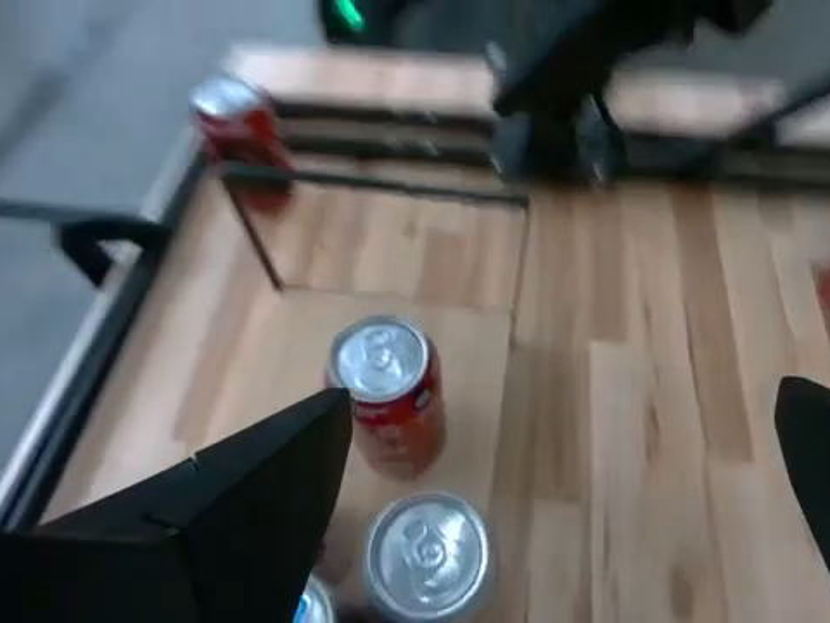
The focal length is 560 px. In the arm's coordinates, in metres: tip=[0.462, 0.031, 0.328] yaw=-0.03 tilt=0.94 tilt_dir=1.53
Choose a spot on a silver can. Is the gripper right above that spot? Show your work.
Silver can: at (429, 568)
Going straight down, the gripper lands at: (507, 611)
Gap right in the picture ≈ -0.038 m
Gap up in the picture ≈ -0.001 m
Picture right, in the arm's axes = (cos(yaw), sin(yaw)) = (cos(-0.03), sin(-0.03)) = (1.000, -0.030)
Picture up, in the arm's axes = (-sin(yaw), cos(yaw)) = (0.030, 1.000)
Move = gap right × picture right + gap up × picture up = -0.038 × (1.000, -0.030) + (-0.001) × (0.030, 1.000) = (-0.038, 0.000) m
Goal = tip + move = (0.462, 0.031) + (-0.038, 0.000) = (0.424, 0.031) m
Length of the move = √((-0.038)² + 0.000²) = 0.038 m
Lined up (within 0.02 m)? 0.038 ≥ 0.02, so no
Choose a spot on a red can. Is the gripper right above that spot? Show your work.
Red can: at (383, 362)
Going straight down, the gripper lands at: (507, 611)
Gap right in the picture ≈ -0.070 m
Gap up in the picture ≈ 0.102 m
Picture right, in the arm's axes = (cos(yaw), sin(yaw)) = (cos(-0.03), sin(-0.03)) = (1.000, -0.030)
Picture up, in the arm's axes = (-sin(yaw), cos(yaw)) = (0.030, 1.000)
Move = gap right × picture right + gap up × picture up = -0.070 × (1.000, -0.030) + 0.102 × (0.030, 1.000) = (-0.067, 0.104) m
Goal = tip + move = (0.462, 0.031) + (-0.067, 0.104) = (0.395, 0.135) m
Length of the move = √((-0.067)² + 0.104²) = 0.124 m
Lined up (within 0.02 m)? 0.124 ≥ 0.02, so no
